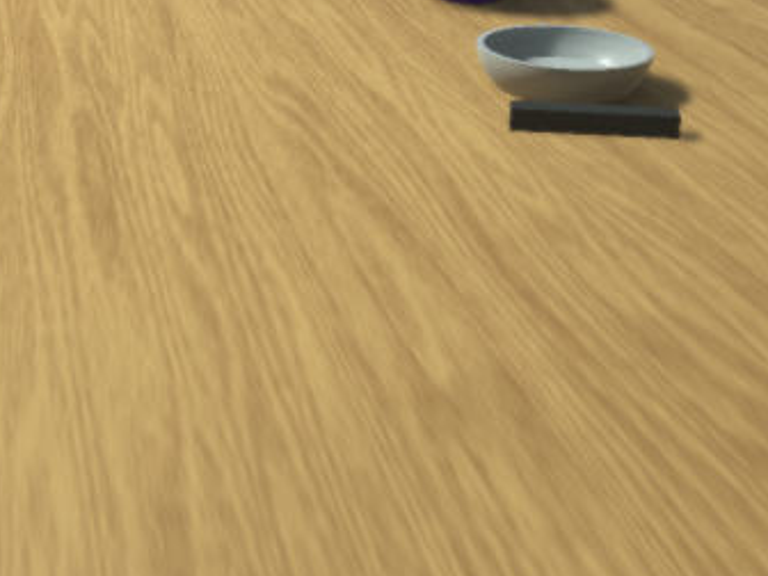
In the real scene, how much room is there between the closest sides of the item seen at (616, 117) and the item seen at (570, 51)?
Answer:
Roughly 1 inch
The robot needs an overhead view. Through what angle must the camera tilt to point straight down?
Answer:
Roughly 66°
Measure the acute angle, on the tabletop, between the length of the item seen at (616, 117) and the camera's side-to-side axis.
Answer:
Roughly 3°
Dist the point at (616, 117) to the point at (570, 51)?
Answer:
Roughly 4 inches
